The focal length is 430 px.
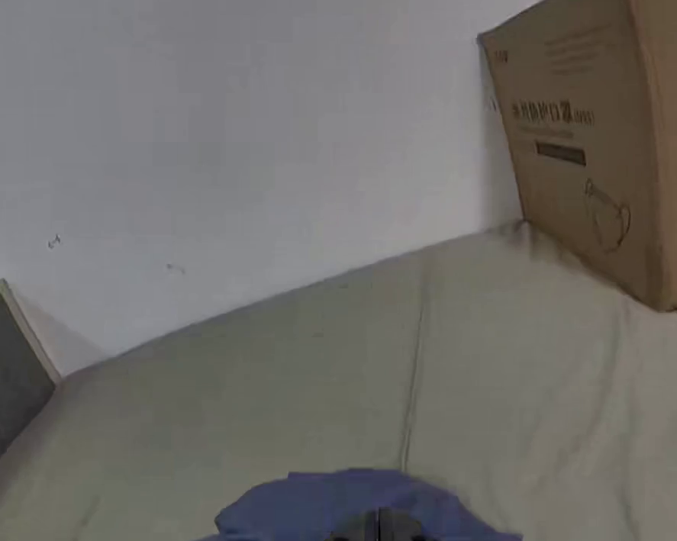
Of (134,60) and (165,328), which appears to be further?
(165,328)

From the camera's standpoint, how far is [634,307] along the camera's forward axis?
559 mm

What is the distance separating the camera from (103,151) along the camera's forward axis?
1.029 meters

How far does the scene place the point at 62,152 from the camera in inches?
40.35

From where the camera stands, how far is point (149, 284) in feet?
3.764

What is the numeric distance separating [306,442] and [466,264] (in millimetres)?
556

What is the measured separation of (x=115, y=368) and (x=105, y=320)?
0.167 m

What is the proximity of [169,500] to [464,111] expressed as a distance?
3.361 ft

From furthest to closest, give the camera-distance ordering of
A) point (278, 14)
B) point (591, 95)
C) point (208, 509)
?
point (278, 14)
point (591, 95)
point (208, 509)

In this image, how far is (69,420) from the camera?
884 mm

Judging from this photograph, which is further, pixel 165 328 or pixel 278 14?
pixel 165 328

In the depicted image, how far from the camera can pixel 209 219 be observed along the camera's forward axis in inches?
43.06

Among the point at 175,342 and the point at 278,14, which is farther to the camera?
the point at 175,342

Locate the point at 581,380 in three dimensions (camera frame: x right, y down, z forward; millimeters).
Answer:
(296, 127, 461)

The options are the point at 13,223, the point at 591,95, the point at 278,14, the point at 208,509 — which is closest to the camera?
the point at 208,509

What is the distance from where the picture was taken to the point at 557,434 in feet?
1.303

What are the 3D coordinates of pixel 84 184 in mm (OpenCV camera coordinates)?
(-690, -255, 1054)

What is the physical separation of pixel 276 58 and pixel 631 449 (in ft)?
3.383

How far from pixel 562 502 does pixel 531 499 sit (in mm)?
31

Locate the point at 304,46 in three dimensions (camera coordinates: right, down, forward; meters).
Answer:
(-0.088, -0.538, 0.962)

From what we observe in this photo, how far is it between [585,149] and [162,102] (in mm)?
945

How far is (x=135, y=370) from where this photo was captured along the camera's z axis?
1.017 metres

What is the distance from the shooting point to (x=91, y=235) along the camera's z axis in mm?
1099
